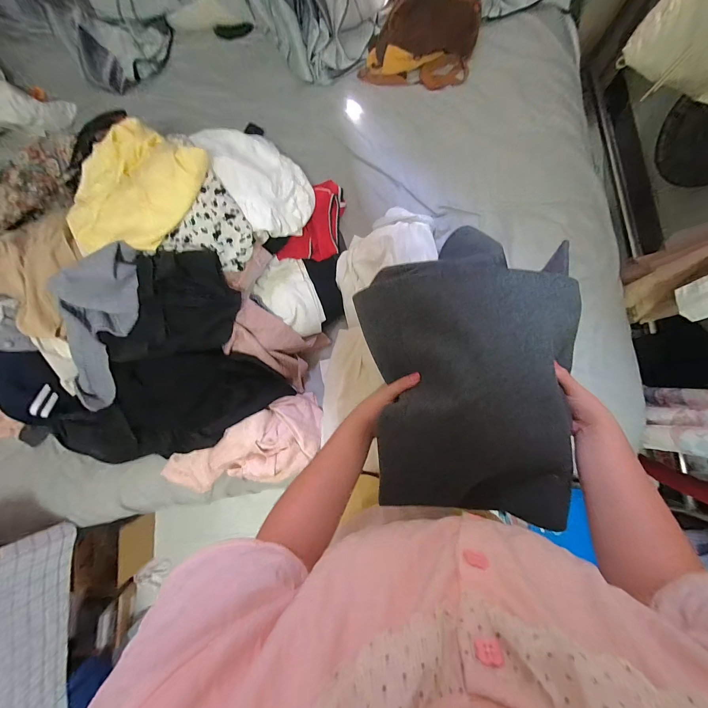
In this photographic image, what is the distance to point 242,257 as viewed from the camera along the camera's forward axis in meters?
0.69

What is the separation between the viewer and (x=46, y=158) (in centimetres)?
67.4

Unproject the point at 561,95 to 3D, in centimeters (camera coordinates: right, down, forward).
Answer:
(57.5, -71.6, 85.9)

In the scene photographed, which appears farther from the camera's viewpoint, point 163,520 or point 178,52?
point 163,520

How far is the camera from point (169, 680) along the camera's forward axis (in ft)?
0.51

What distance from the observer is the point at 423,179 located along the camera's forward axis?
87.4 centimetres

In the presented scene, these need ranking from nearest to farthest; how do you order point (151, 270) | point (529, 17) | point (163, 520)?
point (151, 270)
point (529, 17)
point (163, 520)

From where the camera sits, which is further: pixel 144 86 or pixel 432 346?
pixel 144 86

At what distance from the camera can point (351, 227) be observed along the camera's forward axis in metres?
0.88

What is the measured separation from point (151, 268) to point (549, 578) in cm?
75.9

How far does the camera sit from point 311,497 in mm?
386

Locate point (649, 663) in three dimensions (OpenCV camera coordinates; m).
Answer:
(0.158, 0.165, 0.166)

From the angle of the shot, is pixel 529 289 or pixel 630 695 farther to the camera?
pixel 529 289

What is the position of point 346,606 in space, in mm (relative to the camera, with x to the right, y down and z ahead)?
(-5, 175, 216)

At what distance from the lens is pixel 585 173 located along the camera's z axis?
859mm

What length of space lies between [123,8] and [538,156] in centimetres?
124.8

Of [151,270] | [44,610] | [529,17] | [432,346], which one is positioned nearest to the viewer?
[432,346]

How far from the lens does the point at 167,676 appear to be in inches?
6.14

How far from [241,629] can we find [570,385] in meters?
0.44

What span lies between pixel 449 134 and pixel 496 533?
99.7 centimetres

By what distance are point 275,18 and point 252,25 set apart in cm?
11.1

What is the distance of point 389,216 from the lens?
82.6 centimetres

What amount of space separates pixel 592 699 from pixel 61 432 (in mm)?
1029
